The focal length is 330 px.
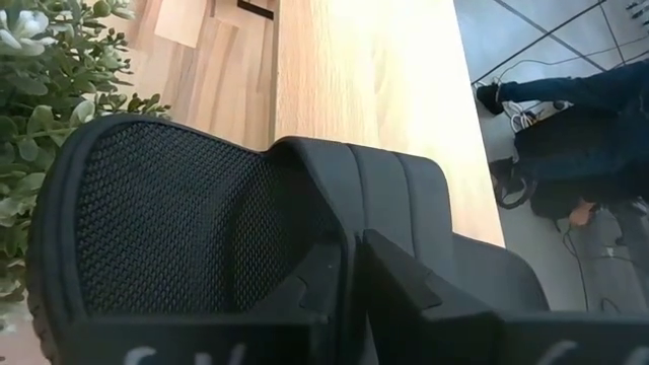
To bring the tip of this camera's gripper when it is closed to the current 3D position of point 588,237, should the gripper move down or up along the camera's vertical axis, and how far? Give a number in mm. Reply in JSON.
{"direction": "down", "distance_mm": 347}

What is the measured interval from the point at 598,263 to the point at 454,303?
2821 millimetres

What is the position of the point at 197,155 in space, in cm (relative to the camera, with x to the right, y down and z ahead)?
(-4.5, -1.0, 11.7)

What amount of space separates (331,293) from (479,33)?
9.398ft

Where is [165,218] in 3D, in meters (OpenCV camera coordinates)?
(-0.050, 0.011, 0.104)

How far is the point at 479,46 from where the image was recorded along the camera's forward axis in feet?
7.73

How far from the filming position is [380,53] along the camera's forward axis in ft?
0.88

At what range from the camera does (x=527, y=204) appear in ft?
6.77

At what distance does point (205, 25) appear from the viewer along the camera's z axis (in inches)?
14.41

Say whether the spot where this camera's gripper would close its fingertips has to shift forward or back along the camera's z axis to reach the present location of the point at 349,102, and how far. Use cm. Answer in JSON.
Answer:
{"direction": "forward", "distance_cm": 12.1}

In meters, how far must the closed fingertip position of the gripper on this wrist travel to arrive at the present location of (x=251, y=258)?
0.04

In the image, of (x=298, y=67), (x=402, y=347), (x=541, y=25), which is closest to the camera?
(x=402, y=347)

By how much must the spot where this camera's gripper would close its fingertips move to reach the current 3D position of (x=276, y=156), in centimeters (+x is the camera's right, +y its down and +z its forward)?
(-3.0, -3.0, 2.9)

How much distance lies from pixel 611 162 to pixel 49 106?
7.578 ft

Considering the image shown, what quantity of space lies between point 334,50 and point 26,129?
0.619 feet

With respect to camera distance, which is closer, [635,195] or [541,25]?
[635,195]

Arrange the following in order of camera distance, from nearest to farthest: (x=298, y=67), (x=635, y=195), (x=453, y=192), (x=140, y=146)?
1. (x=140, y=146)
2. (x=298, y=67)
3. (x=453, y=192)
4. (x=635, y=195)

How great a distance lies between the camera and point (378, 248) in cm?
8.9

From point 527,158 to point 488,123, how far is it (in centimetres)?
34.3

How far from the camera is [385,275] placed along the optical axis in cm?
7.8

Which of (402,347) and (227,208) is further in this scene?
(227,208)

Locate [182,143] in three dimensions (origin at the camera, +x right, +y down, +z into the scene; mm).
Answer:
(-49, -14, 114)

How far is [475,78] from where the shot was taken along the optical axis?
2.19 m

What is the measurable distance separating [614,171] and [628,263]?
86.3cm

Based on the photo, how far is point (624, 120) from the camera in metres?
1.65

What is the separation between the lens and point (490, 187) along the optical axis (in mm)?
277

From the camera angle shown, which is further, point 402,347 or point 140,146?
point 140,146
